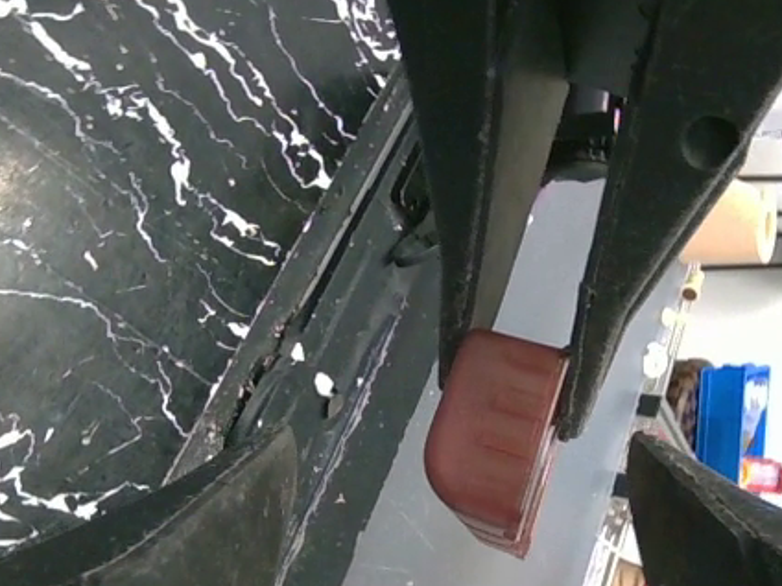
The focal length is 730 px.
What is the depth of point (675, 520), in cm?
11.4
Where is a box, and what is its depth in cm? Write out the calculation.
Position in the image: (497, 459)
Endpoints: (468, 526), (521, 338)
Span in the image = √((521 − 468)² + (526 − 338)²) = 195 px
Physical span ≈ 3.9 cm
Depth = focal length × physical span ÷ span in the image = 730 × 3.9 ÷ 195 = 14.6 cm
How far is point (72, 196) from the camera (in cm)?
30.8
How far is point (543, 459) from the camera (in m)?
0.141
